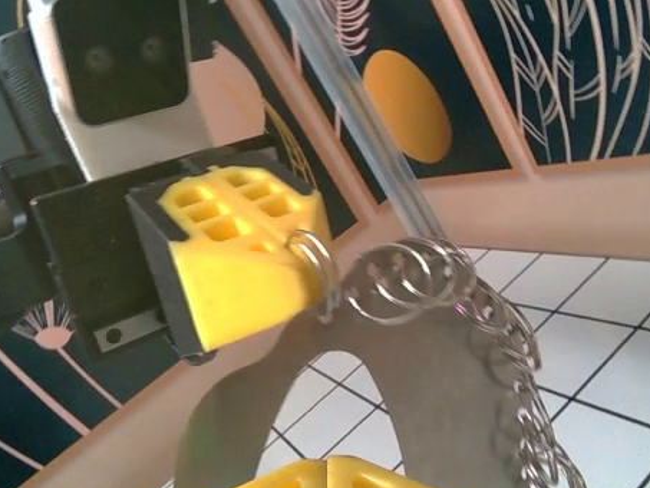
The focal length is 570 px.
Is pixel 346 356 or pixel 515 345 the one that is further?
pixel 346 356

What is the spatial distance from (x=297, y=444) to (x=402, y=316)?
0.56 m

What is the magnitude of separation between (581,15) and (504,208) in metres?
0.30

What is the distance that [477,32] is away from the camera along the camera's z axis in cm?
64.7

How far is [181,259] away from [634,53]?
514 millimetres

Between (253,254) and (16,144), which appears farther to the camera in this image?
(16,144)

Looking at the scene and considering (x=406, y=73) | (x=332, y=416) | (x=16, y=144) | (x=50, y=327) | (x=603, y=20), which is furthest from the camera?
(x=406, y=73)

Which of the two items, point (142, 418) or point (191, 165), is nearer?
point (191, 165)

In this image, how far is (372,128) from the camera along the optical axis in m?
0.91

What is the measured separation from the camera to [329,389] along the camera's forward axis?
736 mm

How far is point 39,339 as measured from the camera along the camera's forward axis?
0.73 m

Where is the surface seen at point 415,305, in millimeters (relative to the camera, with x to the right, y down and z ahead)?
(25, 17, 158)

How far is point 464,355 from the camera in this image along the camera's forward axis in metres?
0.16

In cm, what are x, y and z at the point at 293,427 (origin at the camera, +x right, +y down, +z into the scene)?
(-4.0, 23.3, 70.7)

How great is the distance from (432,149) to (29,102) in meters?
0.67

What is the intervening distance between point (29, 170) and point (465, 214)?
706mm

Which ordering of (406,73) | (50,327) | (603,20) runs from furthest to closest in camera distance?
(406,73) → (50,327) → (603,20)

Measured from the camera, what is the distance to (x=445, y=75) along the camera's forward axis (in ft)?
2.40

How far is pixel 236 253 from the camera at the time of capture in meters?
0.15

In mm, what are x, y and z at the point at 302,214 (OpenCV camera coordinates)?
(-7, -8, 167)

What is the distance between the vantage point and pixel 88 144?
0.19m

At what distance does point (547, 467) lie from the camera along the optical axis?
0.16m

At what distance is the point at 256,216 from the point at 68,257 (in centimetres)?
7.2
